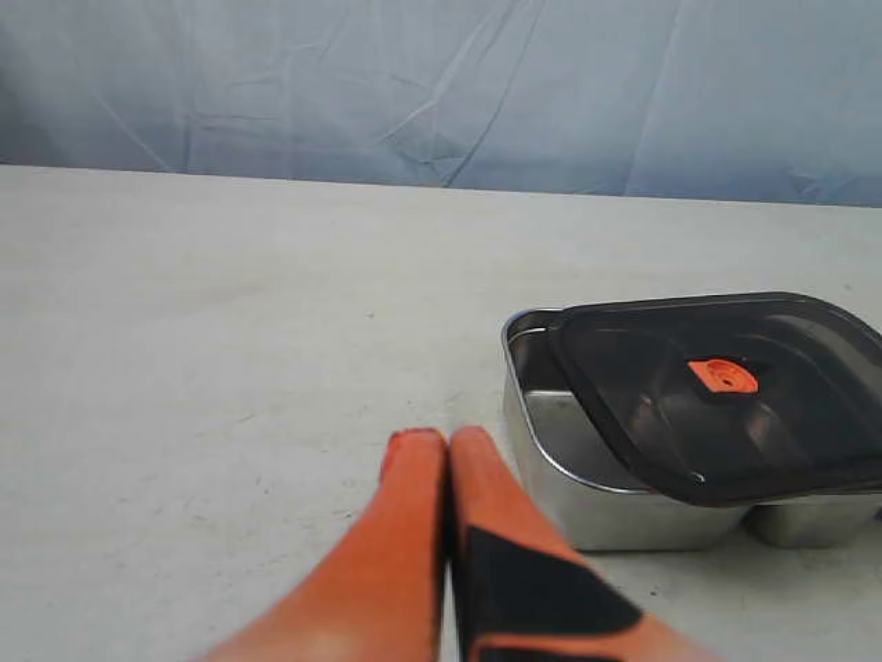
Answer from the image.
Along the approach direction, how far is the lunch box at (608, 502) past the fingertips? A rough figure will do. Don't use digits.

one hundred seventy-eight millimetres

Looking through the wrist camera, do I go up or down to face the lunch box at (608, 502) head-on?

down

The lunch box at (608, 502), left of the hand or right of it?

right

